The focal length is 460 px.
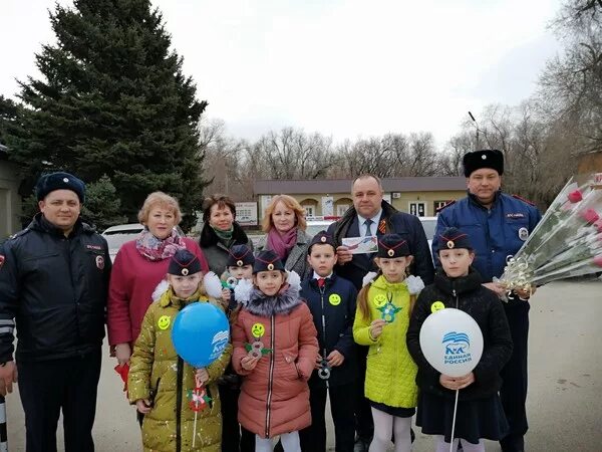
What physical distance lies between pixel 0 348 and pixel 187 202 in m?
18.0

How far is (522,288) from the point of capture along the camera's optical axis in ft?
9.76

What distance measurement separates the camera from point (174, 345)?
9.02 ft

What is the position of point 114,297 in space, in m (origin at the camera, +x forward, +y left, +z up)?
(3.20, 1.30, -0.50)

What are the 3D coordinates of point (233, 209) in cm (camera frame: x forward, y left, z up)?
(396, 58, 14)

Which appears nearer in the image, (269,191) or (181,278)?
(181,278)

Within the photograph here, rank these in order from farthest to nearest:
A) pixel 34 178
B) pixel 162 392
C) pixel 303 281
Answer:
pixel 34 178
pixel 303 281
pixel 162 392

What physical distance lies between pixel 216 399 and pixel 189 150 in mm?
18423

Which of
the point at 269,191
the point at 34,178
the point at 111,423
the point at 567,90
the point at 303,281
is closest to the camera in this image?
the point at 303,281

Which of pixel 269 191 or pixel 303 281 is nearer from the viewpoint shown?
pixel 303 281

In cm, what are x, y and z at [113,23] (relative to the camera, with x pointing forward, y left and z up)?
(1933, 788, 851)

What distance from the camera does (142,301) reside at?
10.5 feet

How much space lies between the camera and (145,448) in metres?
2.91

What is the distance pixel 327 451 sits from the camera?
3697mm

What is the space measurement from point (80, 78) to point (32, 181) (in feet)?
16.1

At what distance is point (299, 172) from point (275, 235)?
7165cm

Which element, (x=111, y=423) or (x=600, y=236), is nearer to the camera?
(x=600, y=236)

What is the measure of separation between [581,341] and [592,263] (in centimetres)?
458

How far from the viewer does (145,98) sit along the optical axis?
18812 millimetres

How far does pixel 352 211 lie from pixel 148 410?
213 cm

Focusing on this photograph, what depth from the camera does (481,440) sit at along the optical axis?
299 centimetres

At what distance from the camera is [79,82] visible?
63.4 ft

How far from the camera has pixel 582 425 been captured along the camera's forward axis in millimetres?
3982
